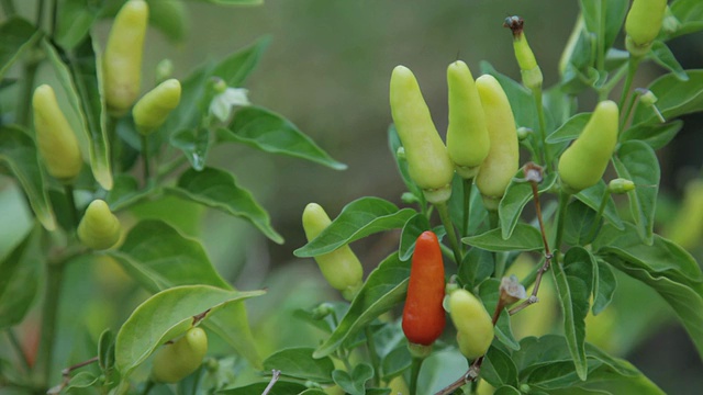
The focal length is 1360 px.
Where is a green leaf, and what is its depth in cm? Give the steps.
Location: (182, 268)
Endpoints: (132, 229), (260, 361)
Span in pixels = sqrt((260 - 132)^2 + (361 - 229)^2) = 184 px
Physical span ≈ 6.1 cm
Distance from the camera = focal length * physical span / span in pixels = 1360 * 6.1 / 184 = 45.1 cm
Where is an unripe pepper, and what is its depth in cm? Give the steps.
Location: (420, 137)
Endpoints: (395, 67), (442, 202)
Span in pixels = sqrt((442 - 395)^2 + (202 - 67)^2) = 143 px
Physical span ≈ 4.1 cm
Distance from the camera = focal length * physical span / span in pixels = 1360 * 4.1 / 143 = 39.0 cm
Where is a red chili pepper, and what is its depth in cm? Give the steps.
Location: (425, 293)
Endpoints: (422, 343), (428, 230)
Span in pixels = sqrt((428 - 422)^2 + (343 - 230)^2) = 113 px
Physical span ≈ 3.3 cm
Distance from the camera = focal length * physical span / span in pixels = 1360 * 3.3 / 113 = 39.7 cm
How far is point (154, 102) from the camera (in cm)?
43.0
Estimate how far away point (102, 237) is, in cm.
42.7
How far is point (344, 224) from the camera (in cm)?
39.7
